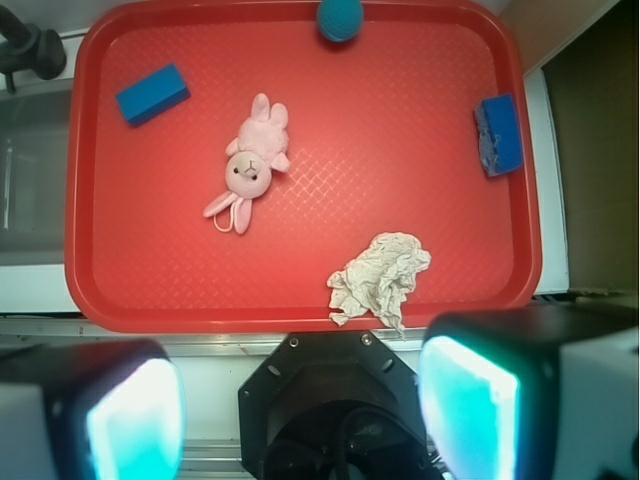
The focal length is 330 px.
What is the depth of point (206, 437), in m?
0.271
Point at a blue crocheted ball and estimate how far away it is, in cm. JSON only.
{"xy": [340, 19], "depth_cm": 27.0}
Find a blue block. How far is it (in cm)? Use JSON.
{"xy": [152, 94], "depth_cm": 27.5}
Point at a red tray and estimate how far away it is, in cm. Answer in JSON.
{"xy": [300, 300], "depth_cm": 27.9}
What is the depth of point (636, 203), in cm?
22.8
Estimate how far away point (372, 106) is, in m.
0.293
